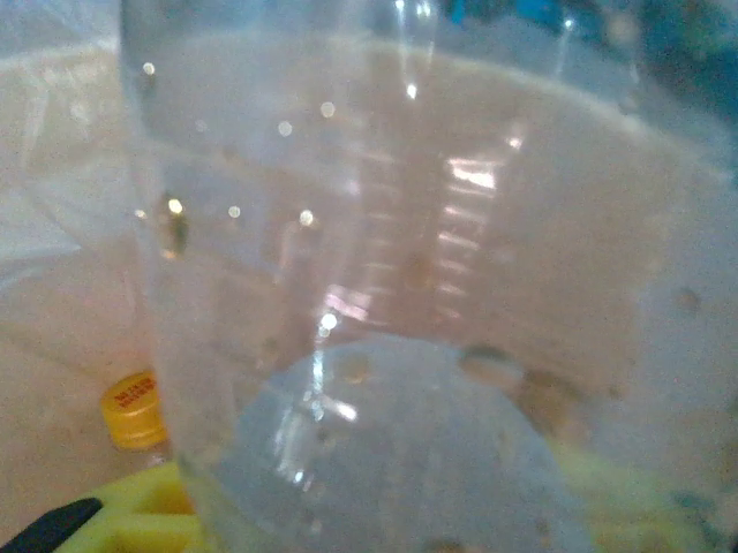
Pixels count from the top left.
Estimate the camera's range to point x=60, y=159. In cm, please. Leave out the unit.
9.3
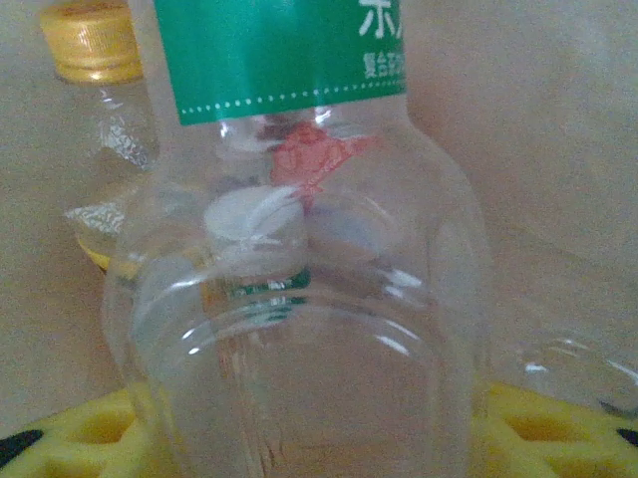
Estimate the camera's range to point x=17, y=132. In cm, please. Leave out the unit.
28.0
